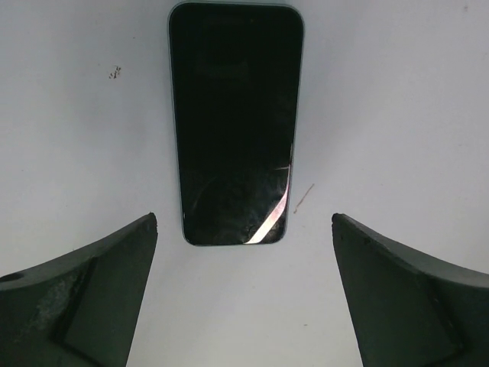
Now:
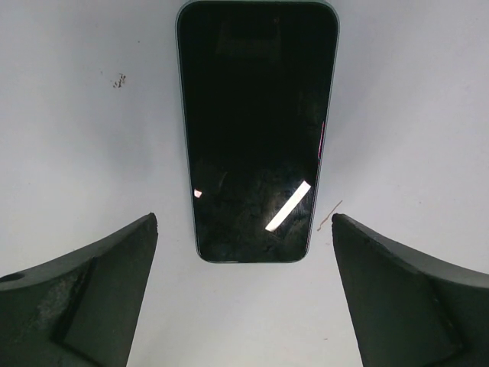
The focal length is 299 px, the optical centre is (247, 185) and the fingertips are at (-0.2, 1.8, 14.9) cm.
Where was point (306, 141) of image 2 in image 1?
[279, 127]
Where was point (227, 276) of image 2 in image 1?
[211, 260]
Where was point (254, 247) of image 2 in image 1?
[237, 229]
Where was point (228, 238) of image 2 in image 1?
[212, 221]
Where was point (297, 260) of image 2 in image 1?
[276, 241]
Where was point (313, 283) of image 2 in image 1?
[292, 265]
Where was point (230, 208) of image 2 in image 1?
[214, 191]
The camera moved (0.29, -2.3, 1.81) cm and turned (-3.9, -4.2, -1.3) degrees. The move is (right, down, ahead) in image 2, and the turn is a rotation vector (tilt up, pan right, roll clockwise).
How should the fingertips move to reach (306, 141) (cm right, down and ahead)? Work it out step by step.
Same point in image 1: (279, 127)
Lens distortion: small
With the camera's turn undone = (279, 127) rotated by (3.9, 4.2, 1.3) degrees = (304, 106)
Disparity in y = 106 - 141 = -35 px
Pixels from centre = 106 - 185 = -79 px
Depth = (focal length · move down - pixels from centre · move ahead) / disparity = (299 · (-2.3) - (-79) · 1.81) / (-35) = (-687.7 - (-142.99)) / (-35) = -544.71 / (-35) = 15.6 cm
Right of the camera = (x - centre x) · depth / focal length = (306 - 247) · 15.6 / 299 = 3.1 cm
Down from the camera = (y - centre y) · depth / focal length = (141 - 185) · 15.6 / 299 = -2.3 cm
From the fingertips = (right, down, depth) - fingertips = (3.1, -2.3, 15.6) - (-0.2, 1.8, 14.9) = (3.3, -4.1, 0.7) cm
Between the fingers? no
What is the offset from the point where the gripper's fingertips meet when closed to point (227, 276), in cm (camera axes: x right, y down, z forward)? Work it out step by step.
Same point in image 1: (211, 260)
Lens distortion: small
With the camera's turn undone = (211, 260) rotated by (3.9, 4.2, 1.3) degrees = (232, 238)
Disparity in y = 238 - 276 = -38 px
Pixels from centre = 238 - 185 = 53 px
Depth = (focal length · move down - pixels from centre · move ahead) / disparity = (299 · (-2.3) - 53 · 1.81) / (-38) = (-687.7 - 95.93) / (-38) = -783.63 / (-38) = 20.6 cm
Right of the camera = (x - centre x) · depth / focal length = (227 - 247) · 20.6 / 299 = -1.4 cm
Down from the camera = (y - centre y) · depth / focal length = (276 - 185) · 20.6 / 299 = 6.3 cm
From the fingertips = (right, down, depth) - fingertips = (-1.4, 6.3, 20.6) - (-0.2, 1.8, 14.9) = (-1.2, 4.5, 5.7) cm
Between the fingers? no
